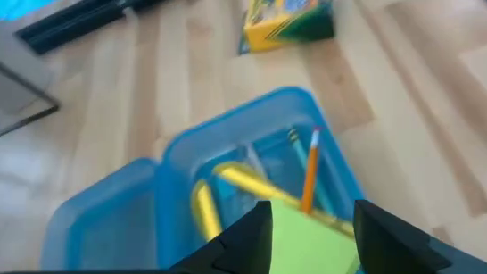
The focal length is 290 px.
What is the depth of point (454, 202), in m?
0.201
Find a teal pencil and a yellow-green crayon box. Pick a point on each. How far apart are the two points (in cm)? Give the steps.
Teal pencil: at (321, 193), depth ≈ 22.6 cm
Yellow-green crayon box: at (284, 21), depth ≈ 30.4 cm
Offset across the image ≈ 17.6 cm
Depth offset = 30.4 - 22.6 = 7.8 cm
Total distance = √(offset across the image² + depth offset²) = √(17.6² + 7.8²) = 19.3 cm
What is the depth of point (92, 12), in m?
0.471
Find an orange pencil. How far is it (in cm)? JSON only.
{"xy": [313, 152], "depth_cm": 22.4}
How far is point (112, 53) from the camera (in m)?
0.431
